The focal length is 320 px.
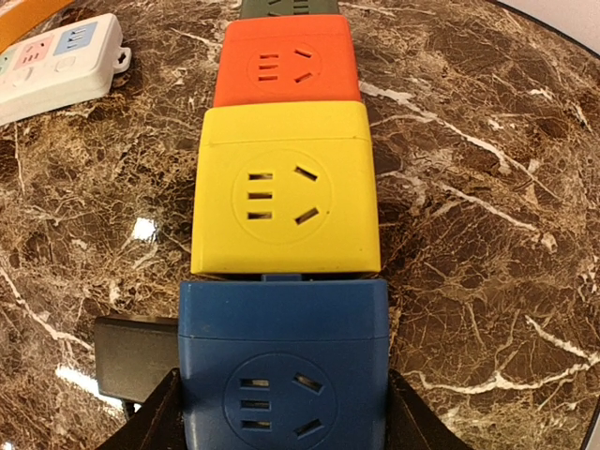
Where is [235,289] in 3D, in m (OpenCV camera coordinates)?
(-0.015, 0.017, 0.086)

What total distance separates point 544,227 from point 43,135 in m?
0.40

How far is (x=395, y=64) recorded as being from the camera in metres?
0.20

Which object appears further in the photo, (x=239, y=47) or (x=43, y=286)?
(x=43, y=286)

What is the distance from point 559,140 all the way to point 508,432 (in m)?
0.22

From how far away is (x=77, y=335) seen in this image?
0.19 metres

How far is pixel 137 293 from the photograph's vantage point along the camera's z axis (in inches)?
7.45

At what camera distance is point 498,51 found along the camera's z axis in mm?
201

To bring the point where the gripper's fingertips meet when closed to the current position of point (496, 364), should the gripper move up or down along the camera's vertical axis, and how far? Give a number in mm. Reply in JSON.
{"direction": "down", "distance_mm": 38}

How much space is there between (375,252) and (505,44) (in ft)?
0.83

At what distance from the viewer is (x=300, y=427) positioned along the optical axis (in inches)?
3.01

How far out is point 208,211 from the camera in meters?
0.10

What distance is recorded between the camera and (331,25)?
0.12 metres

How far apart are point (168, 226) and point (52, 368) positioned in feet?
0.51

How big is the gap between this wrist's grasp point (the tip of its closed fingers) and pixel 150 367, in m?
0.05

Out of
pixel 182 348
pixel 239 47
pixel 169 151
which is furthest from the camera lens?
pixel 169 151

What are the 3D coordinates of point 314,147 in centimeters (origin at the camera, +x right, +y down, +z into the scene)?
(0.7, -2.5, 10.1)

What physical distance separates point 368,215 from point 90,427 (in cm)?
24.6

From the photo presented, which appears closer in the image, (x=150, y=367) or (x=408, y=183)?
(x=150, y=367)

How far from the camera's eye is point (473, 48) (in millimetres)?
202

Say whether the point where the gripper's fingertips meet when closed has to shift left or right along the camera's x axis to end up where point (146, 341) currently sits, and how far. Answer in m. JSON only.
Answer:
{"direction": "left", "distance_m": 0.054}

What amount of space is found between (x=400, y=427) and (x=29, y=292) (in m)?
0.27

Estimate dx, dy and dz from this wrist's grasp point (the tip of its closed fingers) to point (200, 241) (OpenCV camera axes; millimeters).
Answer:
(-28, -47, 3)

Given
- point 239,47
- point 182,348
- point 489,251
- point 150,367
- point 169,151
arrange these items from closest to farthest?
point 182,348, point 150,367, point 239,47, point 489,251, point 169,151

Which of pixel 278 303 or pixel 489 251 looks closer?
pixel 278 303

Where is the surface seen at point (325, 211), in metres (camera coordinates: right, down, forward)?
(0.010, -0.004, 0.095)

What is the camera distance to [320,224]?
9.5 centimetres
